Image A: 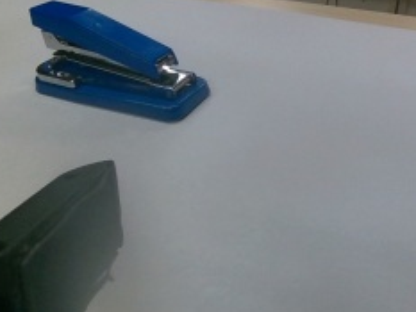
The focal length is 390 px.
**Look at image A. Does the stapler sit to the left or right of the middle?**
left

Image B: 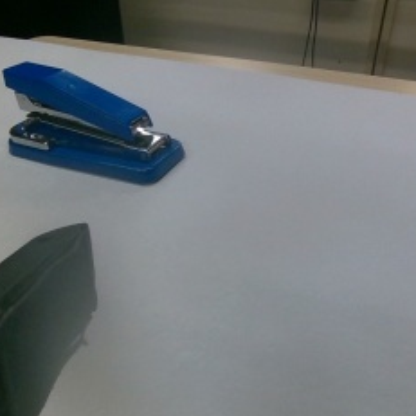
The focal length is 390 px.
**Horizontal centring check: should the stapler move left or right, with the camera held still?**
right

